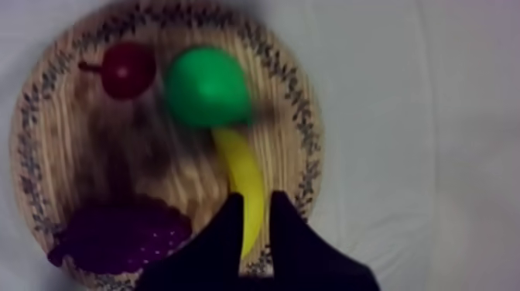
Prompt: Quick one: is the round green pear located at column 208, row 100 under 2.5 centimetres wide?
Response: Nope.

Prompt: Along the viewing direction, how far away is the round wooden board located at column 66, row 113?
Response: 21 centimetres.

